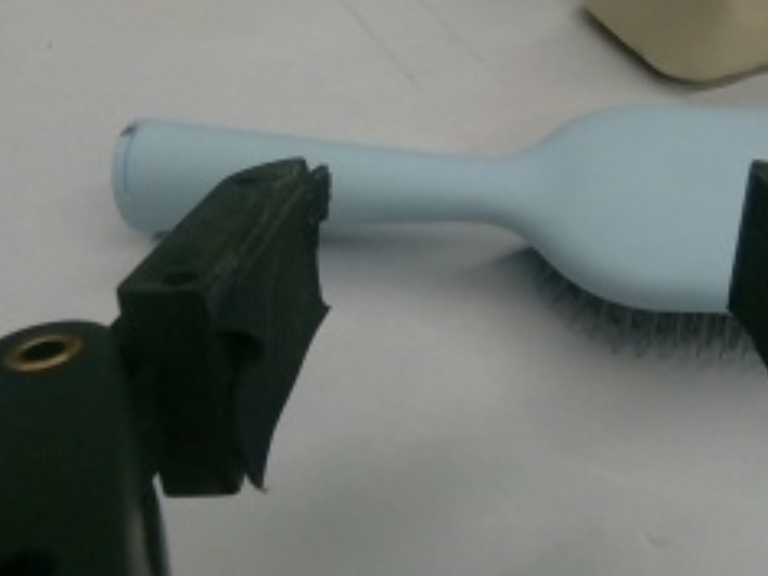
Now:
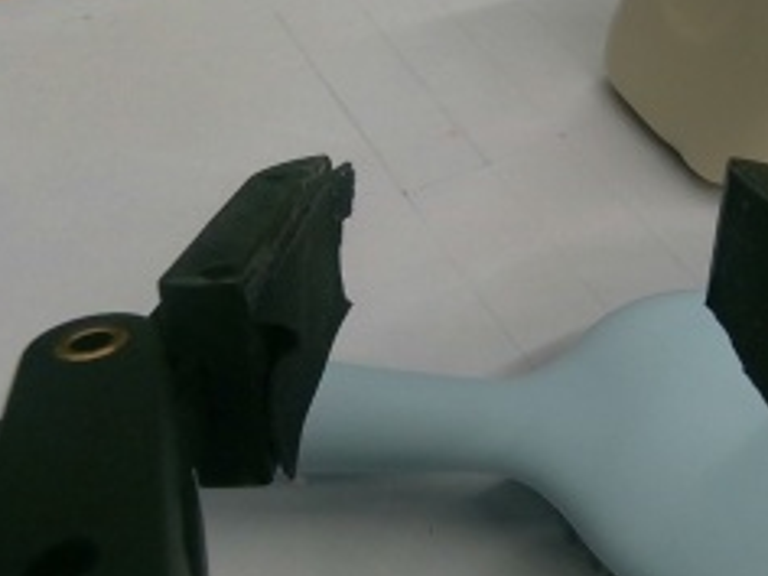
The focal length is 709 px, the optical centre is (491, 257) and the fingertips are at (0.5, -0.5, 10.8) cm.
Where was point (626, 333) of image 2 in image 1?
[588, 133]
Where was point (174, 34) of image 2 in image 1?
out of view
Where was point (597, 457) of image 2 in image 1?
[560, 198]
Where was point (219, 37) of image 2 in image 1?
out of view
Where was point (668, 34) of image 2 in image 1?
out of view
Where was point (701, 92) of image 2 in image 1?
out of view
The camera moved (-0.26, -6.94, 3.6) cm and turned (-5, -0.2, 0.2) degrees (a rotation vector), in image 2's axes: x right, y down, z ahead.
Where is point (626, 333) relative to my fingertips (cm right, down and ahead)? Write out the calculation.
In image 1: (588, 133)
Lens distortion: small
Without the rotation = (588, 133) rotated by (5, 0.2, -0.2) degrees = (592, 68)
Shift in y = 68 − 333 = -265 px
Pixels from centre = 68 − 257 = -189 px
Depth = (focal length × move down − pixels from centre × move ahead) ÷ shift = (709 × (-6.94) − (-189) × 3.6) ÷ (-265) = (-4920.46 − (-680.4)) ÷ (-265) = -4240.06 ÷ (-265) = 16.0 cm
Right of the camera = (x − centre x) × depth ÷ focal length = (626 − 491) × 16.0 ÷ 709 = 3.0 cm
Down from the camera = (y − centre y) × depth ÷ focal length = (333 − 257) × 16.0 ÷ 709 = 1.7 cm
From the fingertips = (right, down, depth) − fingertips = (3.0, 1.7, 16.0) − (0.5, -0.5, 10.8) = (2.5, 2.2, 5.2) cm
If I closed now, would that point be between the fingertips? no
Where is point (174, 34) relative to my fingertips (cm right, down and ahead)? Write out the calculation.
In image 1: out of view, so can't triangulate
Depth ≈ 25.4 cm
Right of the camera ≈ -11.5 cm
Down from the camera ≈ -8.1 cm
From the fingertips = (right, down, depth) − fingertips = (-11.5, -8.1, 25.4) − (0.5, -0.5, 10.8) = (-12.0, -7.6, 14.6) cm
If I closed now, would that point be between the fingertips? no
